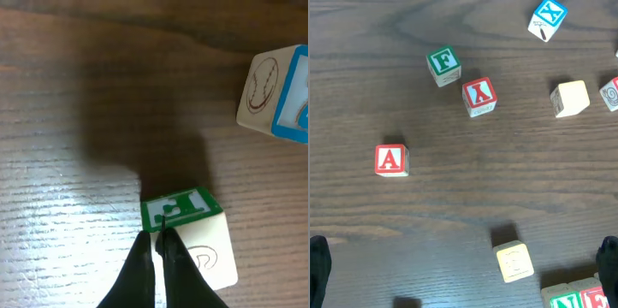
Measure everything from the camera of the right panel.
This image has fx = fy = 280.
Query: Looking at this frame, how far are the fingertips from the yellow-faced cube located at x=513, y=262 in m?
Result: 0.20
